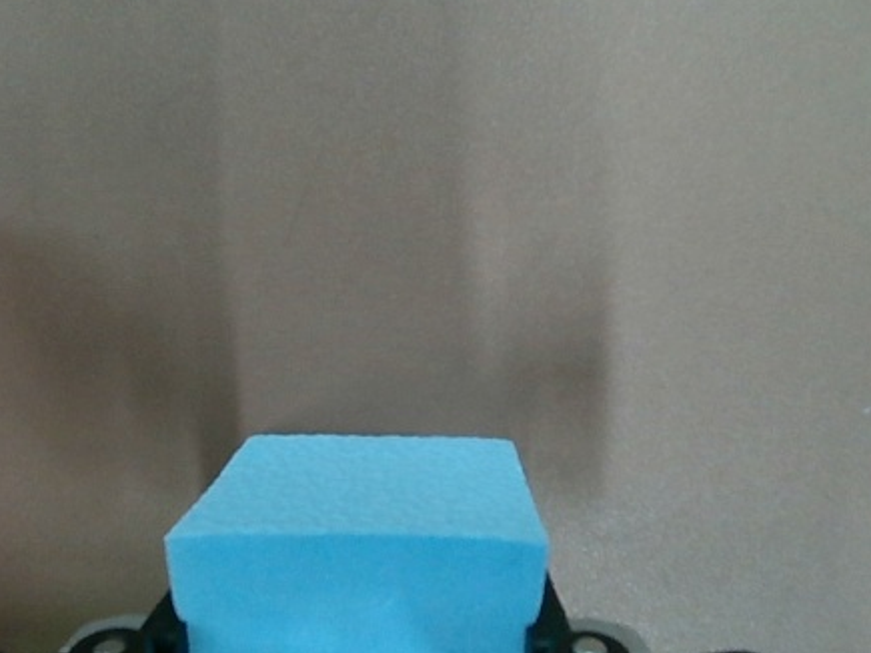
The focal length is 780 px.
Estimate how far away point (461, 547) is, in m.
0.119
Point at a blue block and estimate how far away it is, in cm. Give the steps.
Position in the image: (357, 575)
Edges: (179, 612), (535, 612)
Apparent size = 535 - 179 = 356 px
Physical size ≈ 5.6 cm
Distance = focal length × physical size / apparent size = 780 × 5.6 / 356 = 12.3 cm
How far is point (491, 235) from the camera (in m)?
0.171
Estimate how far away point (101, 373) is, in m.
0.178
